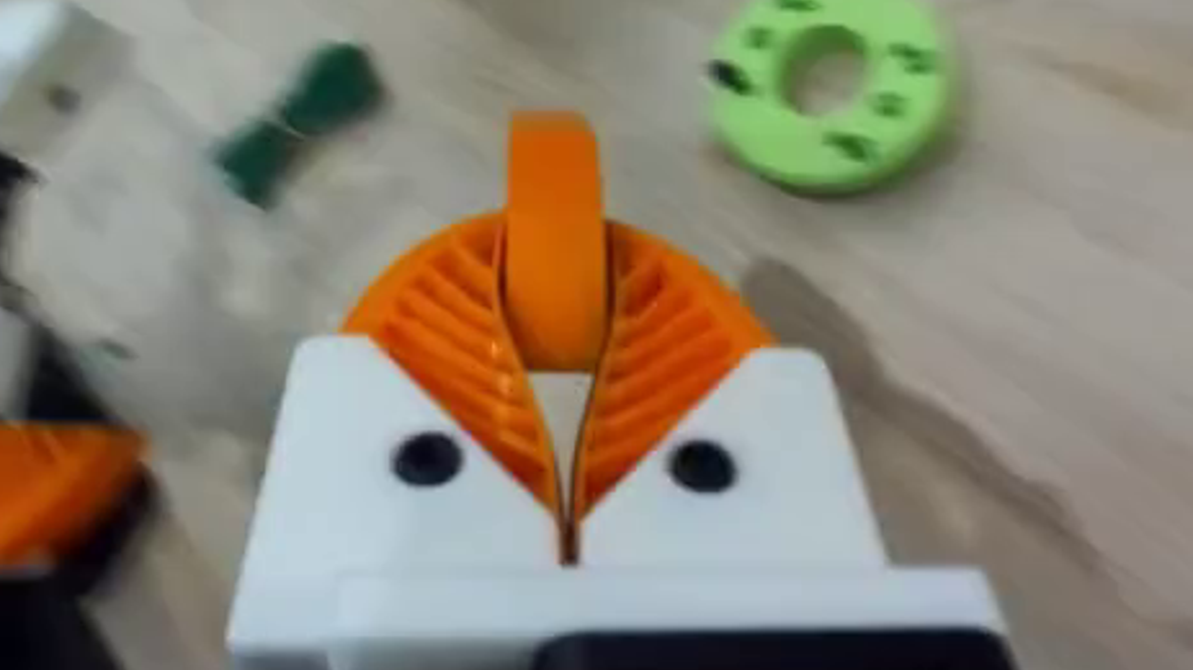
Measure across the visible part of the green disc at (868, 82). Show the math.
Physical size ≈ 9.0 cm
Edge pixels: (717, 82), (954, 82)
Apparent size = 954 - 717 = 237 px
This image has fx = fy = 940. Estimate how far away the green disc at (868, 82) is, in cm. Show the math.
Distance from the camera = focal length * physical size / apparent size = 940 * 9.0 / 237 = 35.7 cm
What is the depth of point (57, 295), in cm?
53.4
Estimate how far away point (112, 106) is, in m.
0.564
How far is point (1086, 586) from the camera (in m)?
0.293
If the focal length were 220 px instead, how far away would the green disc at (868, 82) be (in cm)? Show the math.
Distance from the camera = focal length * physical size / apparent size = 220 * 9.0 / 237 = 8.4 cm
